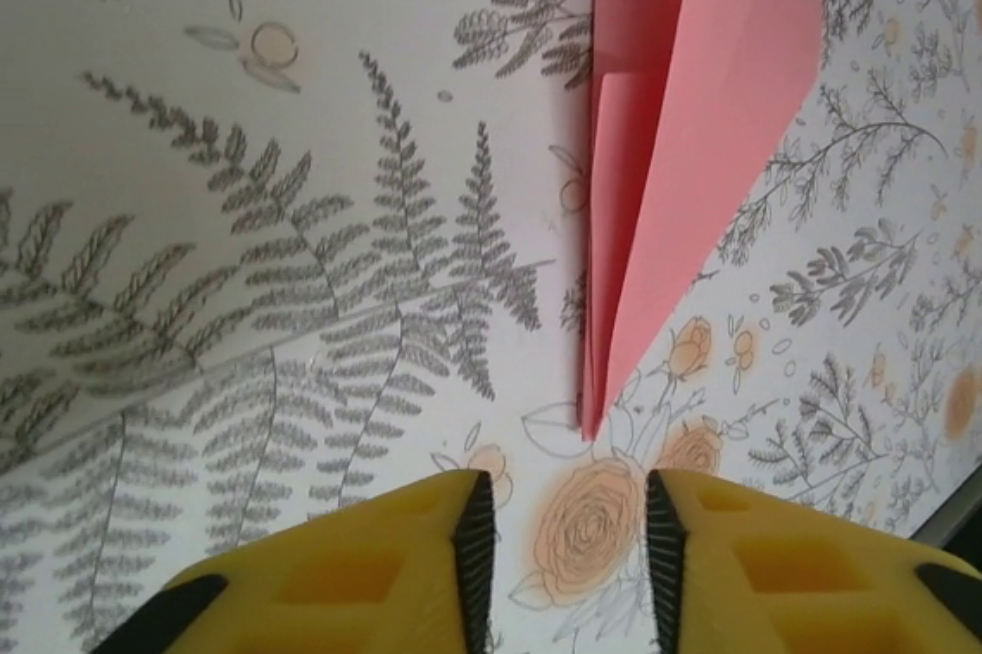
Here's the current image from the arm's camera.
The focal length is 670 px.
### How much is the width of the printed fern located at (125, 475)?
0.8 in

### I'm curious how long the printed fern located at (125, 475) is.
1.3 in

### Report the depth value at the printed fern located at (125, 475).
4.3 in

